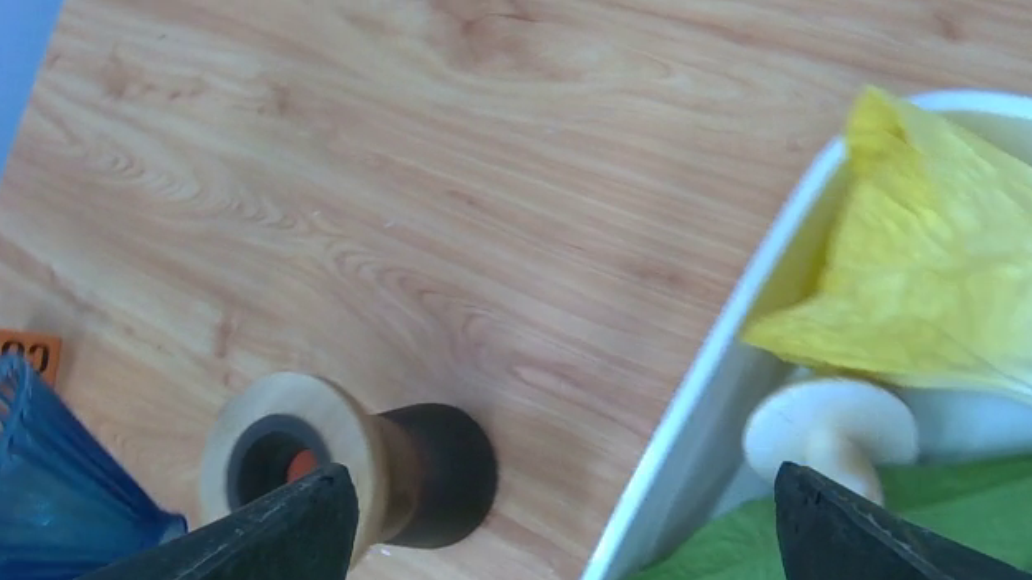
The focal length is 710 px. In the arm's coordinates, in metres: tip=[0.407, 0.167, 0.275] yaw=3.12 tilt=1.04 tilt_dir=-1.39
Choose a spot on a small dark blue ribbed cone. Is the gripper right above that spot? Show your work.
Small dark blue ribbed cone: pixel (37, 511)
Going straight down, the gripper lands at: (709, 477)
Offset right in the picture ≈ -0.184 m
Offset up in the picture ≈ -0.010 m
Picture right, in the arm's axes = (cos(yaw), sin(yaw)) = (cos(3.12), sin(3.12)) = (-1.000, 0.022)
Picture up, in the arm's axes = (-sin(yaw), cos(yaw)) = (-0.022, -1.000)
Move = offset right · picture right + offset up · picture up = -0.184 · (-1.000, 0.022) + (-0.010) · (-0.022, -1.000) = (0.184, 0.006) m
New position = tip + move = (0.407, 0.167) + (0.184, 0.006) = (0.591, 0.173) m
Distance to move = √(0.184² + 0.006²) = 0.184 m
Lined up (within 0.02 m)? 0.184 ≥ 0.02, so no
